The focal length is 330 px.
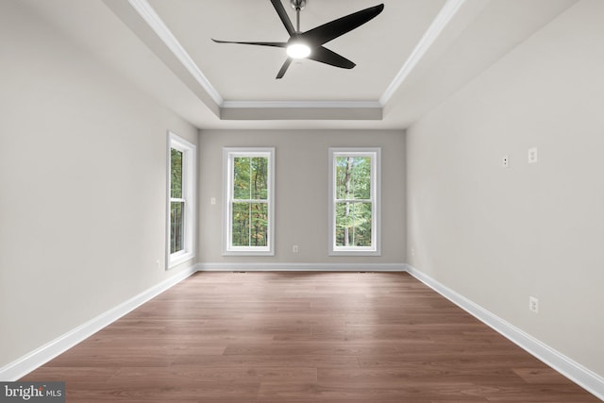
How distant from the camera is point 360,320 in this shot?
3.27m

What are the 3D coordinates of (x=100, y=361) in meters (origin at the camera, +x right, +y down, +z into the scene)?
(-1.46, 1.16, 2.41)

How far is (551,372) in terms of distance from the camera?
2268 mm

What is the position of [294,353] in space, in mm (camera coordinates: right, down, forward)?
(-54, 1154, 2525)

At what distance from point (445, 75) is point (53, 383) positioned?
412cm

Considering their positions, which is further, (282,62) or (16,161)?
(282,62)

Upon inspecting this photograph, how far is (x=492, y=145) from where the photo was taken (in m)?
3.13

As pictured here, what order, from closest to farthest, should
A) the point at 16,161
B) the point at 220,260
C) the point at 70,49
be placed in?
1. the point at 16,161
2. the point at 70,49
3. the point at 220,260

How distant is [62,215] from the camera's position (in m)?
2.58

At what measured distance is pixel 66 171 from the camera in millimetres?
2605

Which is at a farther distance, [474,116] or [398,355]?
[474,116]

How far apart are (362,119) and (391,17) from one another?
234 centimetres

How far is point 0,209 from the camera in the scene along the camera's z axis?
2.05 meters

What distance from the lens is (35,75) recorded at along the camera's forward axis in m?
2.30

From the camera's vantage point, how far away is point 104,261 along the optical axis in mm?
3131

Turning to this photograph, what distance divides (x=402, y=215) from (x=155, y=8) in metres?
4.62

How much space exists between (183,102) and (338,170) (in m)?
2.80

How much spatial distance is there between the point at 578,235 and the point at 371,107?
3.47 meters

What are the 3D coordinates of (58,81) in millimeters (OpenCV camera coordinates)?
(-1845, -910, 2523)

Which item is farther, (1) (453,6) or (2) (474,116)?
(2) (474,116)

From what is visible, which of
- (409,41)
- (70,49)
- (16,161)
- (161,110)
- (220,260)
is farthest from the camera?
(220,260)

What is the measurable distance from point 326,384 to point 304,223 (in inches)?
147

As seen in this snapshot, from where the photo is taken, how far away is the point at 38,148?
2.33m
